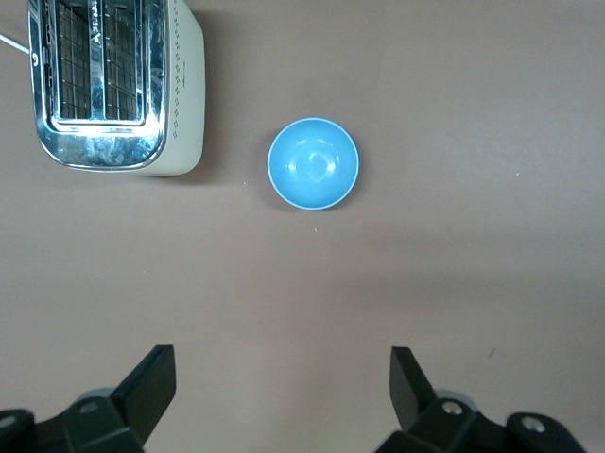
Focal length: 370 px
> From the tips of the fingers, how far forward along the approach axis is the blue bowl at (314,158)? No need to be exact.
approx. 43 cm
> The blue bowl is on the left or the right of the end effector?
right
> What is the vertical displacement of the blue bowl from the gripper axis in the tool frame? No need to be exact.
up: 14 cm
